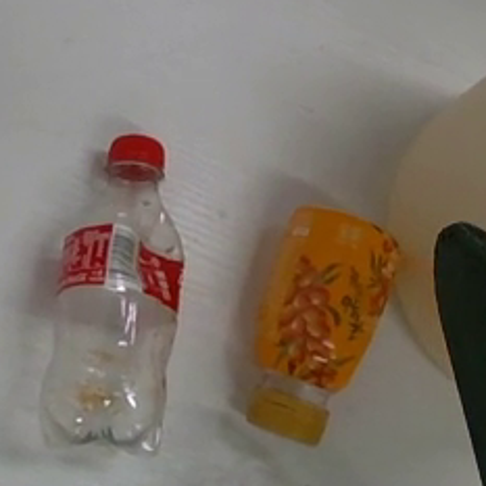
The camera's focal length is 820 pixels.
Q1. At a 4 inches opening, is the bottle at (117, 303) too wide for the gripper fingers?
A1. Nope.

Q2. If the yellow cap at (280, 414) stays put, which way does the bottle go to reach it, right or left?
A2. Right.

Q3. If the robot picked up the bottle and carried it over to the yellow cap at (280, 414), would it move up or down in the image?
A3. Down.

